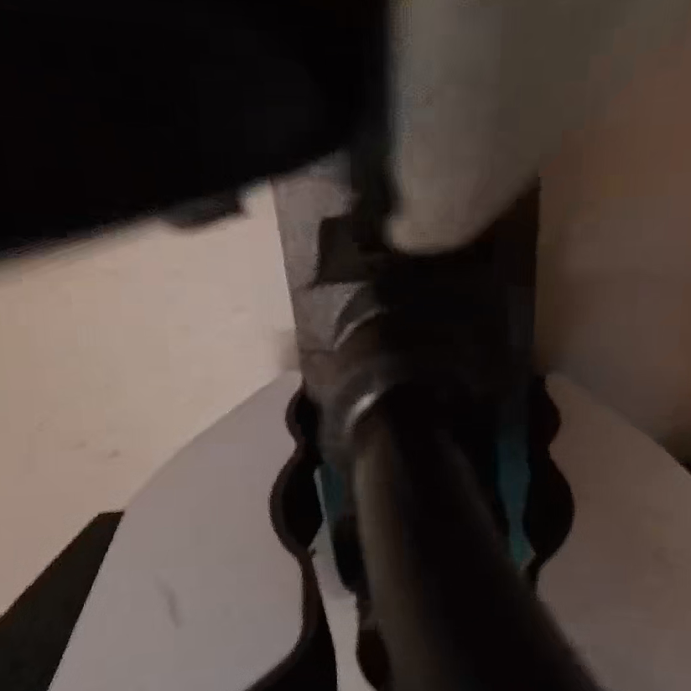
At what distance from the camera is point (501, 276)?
10.2 cm

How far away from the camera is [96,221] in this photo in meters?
0.035

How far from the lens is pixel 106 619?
75 millimetres

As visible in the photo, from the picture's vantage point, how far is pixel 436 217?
0.117 ft

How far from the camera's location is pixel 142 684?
0.067m

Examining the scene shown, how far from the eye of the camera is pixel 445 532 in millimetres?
57

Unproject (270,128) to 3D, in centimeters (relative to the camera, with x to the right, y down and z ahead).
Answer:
(-0.3, -1.0, 3.4)

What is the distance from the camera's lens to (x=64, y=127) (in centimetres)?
3.2

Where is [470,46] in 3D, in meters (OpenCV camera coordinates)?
(0.005, -0.011, 0.028)

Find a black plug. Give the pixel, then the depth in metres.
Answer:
(357, 358), 0.085 metres

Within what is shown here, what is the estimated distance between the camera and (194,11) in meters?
0.034
